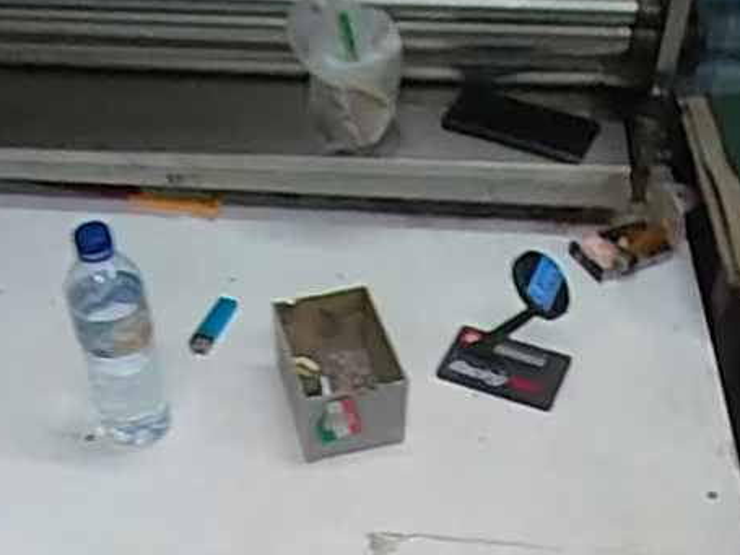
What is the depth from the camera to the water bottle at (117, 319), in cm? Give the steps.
Edge pixels: (94, 221), (134, 445)
Physical span parallel to the image plane: about 20.2 cm
Apparent span = sqrt((134 - 94)^2 + (445 - 221)^2) = 228 px
Focal length: about 970 px
Depth = focal length * physical span / apparent span = 970 * 20.2 / 228 = 85.9 cm
